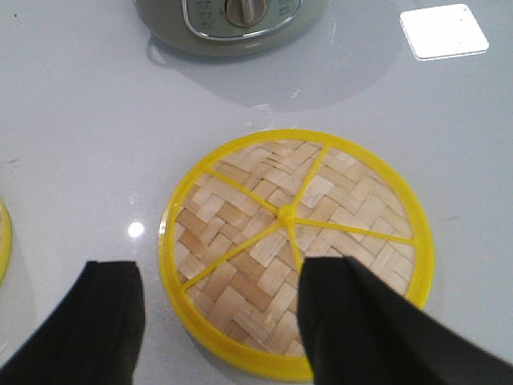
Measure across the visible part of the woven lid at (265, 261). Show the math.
Physical span ≈ 22.0 cm
Edges: (181, 318), (397, 175)
Span in the image = √((397 - 181)² + (318 - 175)²) = 259 px
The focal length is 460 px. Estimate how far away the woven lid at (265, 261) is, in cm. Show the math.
Depth = focal length · physical span / span in the image = 460 · 22.0 / 259 = 39.1 cm
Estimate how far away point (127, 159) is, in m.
0.48
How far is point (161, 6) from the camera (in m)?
0.49
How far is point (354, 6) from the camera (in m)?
0.57
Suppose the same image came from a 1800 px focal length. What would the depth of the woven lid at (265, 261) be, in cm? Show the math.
Depth = focal length · physical span / span in the image = 1800 · 22.0 / 259 = 152.9 cm
